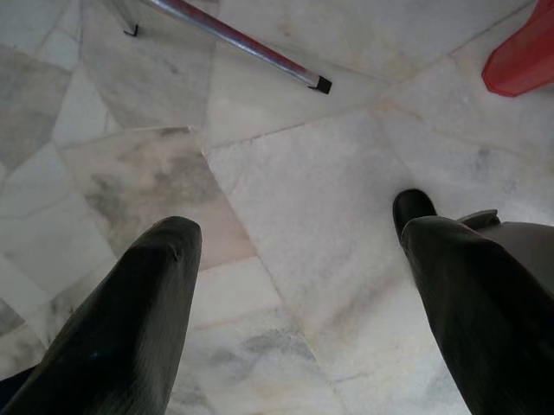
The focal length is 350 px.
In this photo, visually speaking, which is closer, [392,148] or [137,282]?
[137,282]

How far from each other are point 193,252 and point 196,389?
803mm

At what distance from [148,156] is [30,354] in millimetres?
639

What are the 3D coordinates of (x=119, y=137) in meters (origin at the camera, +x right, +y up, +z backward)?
(-0.336, 0.147, -0.738)

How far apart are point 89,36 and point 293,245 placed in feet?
1.970

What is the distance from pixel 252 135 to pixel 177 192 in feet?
0.639

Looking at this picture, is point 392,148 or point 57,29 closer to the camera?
point 392,148

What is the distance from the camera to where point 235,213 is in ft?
2.271

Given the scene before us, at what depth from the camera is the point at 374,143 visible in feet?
2.021

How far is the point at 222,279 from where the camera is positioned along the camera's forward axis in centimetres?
71.9

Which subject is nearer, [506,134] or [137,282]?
[137,282]

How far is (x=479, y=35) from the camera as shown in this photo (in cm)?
56.0

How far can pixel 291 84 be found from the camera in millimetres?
633

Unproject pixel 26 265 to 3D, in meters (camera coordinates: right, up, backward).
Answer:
(-0.634, -0.145, -0.882)

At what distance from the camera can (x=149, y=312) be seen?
60 mm

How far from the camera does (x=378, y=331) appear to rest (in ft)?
2.150

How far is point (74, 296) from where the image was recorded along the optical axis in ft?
2.791
